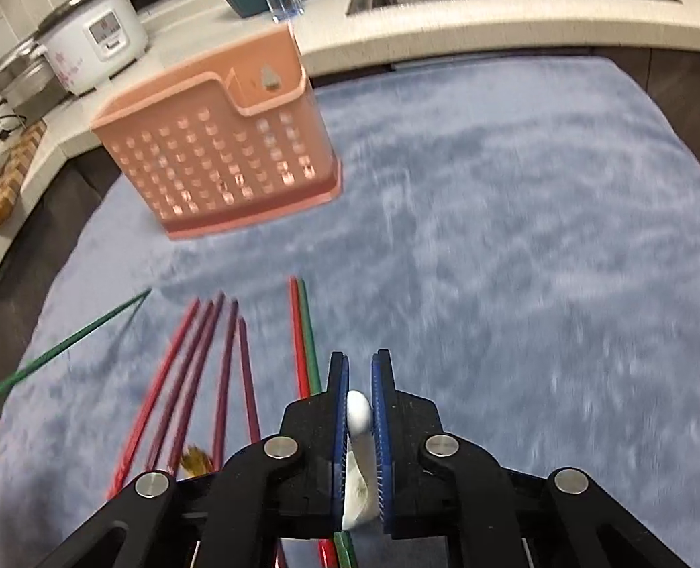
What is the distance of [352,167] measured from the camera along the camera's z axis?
372 millimetres

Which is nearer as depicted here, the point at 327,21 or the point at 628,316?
the point at 628,316

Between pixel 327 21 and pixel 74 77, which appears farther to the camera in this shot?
pixel 74 77

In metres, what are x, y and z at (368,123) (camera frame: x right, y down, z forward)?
(0.018, -0.166, 0.409)

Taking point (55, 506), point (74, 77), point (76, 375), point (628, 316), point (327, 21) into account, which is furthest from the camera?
point (74, 77)

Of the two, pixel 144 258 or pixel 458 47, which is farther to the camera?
pixel 458 47

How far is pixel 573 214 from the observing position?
263 millimetres

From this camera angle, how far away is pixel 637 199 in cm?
25.6

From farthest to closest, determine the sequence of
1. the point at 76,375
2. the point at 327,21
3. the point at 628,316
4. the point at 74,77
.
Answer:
1. the point at 74,77
2. the point at 327,21
3. the point at 76,375
4. the point at 628,316

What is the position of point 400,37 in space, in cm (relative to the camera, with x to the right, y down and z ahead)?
(6.1, -30.6, 45.2)

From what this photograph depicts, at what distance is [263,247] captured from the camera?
341 millimetres

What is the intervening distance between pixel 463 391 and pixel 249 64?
29.4cm

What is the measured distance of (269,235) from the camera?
0.347m

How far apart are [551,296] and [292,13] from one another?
0.633 metres

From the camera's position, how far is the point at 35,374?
0.329 metres

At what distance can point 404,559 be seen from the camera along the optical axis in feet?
0.577

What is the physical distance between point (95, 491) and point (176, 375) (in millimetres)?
116

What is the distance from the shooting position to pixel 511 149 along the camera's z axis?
31.9 centimetres

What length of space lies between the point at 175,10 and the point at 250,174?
964mm

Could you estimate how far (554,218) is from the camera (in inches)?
10.45

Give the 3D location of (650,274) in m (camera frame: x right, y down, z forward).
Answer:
(0.194, -0.004, 0.218)

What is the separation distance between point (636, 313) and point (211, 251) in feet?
1.098

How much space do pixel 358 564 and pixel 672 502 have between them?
0.167 metres
